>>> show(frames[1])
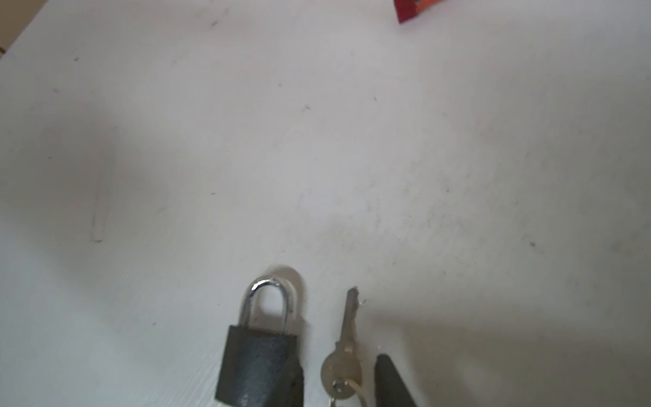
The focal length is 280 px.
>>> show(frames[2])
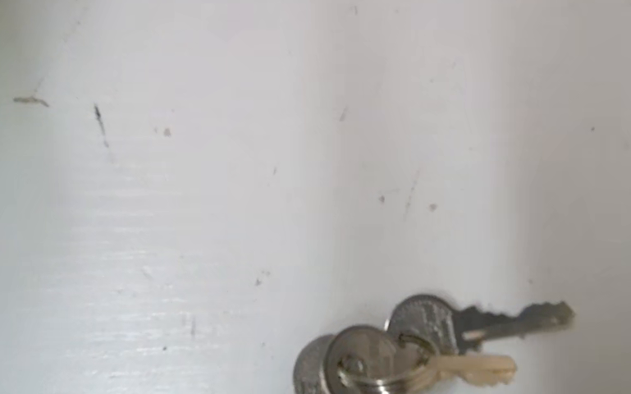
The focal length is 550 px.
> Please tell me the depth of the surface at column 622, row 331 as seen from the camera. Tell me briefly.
Its depth is about 0.112 metres.
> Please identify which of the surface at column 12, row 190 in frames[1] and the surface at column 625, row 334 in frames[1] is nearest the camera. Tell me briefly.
It looks like the surface at column 625, row 334 in frames[1] is nearer.
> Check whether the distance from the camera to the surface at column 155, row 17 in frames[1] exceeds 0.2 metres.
Yep
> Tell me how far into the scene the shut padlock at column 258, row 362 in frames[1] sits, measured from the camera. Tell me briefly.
I'd estimate 0.121 metres.
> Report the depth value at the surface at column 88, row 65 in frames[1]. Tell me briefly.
Close to 0.289 metres.
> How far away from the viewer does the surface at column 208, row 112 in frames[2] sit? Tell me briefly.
It's about 0.139 metres away.
